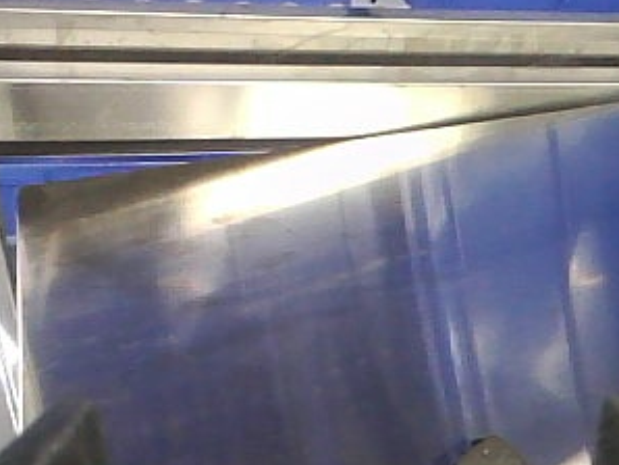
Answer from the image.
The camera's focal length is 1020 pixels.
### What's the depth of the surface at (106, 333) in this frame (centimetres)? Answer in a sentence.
It's 50.8 centimeters away.

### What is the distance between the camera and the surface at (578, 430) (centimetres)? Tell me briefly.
About 44.4 centimeters from the camera.

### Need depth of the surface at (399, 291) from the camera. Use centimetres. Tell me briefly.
Roughly 53.2 centimeters from the viewpoint.

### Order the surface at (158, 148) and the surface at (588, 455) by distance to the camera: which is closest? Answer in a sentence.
The surface at (588, 455) sits closer.

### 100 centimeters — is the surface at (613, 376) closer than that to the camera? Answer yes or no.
Yes

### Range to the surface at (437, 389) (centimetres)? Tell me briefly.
Around 46.8 centimeters.

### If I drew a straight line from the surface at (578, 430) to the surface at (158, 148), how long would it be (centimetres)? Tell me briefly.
approx 33.4 centimeters

